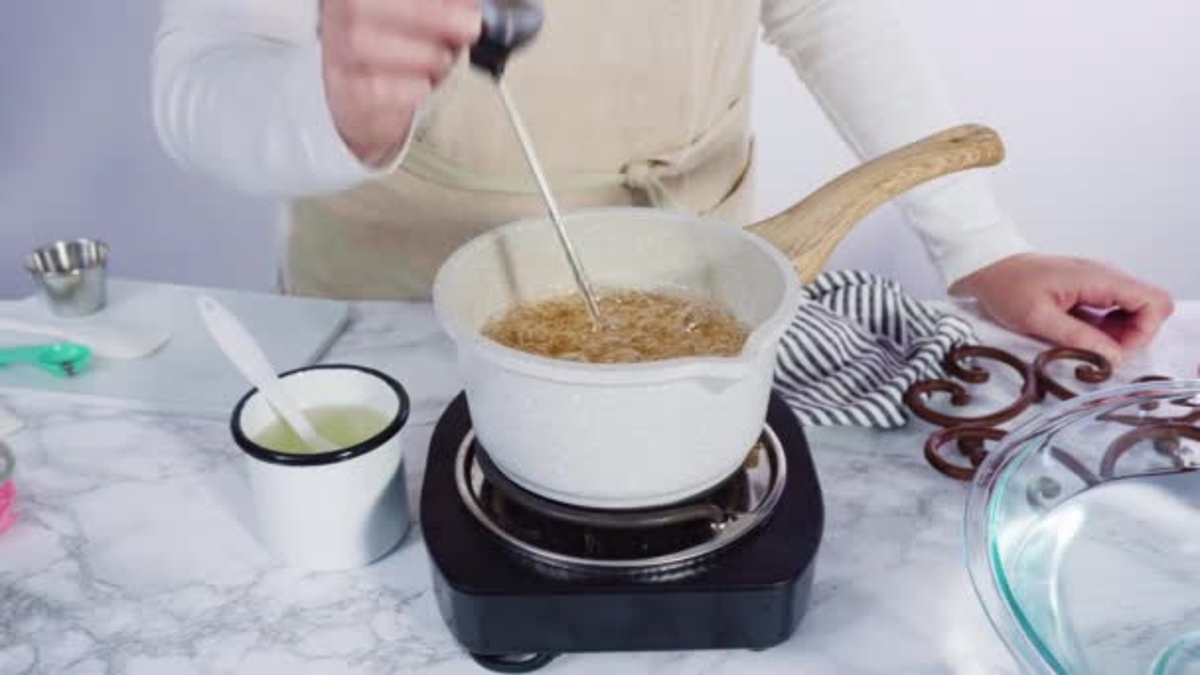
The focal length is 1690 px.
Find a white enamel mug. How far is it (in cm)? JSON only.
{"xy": [328, 482], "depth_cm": 82.1}
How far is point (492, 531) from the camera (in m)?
0.795
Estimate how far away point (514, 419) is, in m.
0.765
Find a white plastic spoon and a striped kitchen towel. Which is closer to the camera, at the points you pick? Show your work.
White plastic spoon: pixel (257, 370), depth ≈ 85.0 cm
Striped kitchen towel: pixel (861, 350), depth ≈ 101.6 cm
Comparison: 85.0 < 101.6
Answer: white plastic spoon
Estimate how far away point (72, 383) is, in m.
1.006
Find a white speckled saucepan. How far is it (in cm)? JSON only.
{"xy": [675, 395], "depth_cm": 74.1}
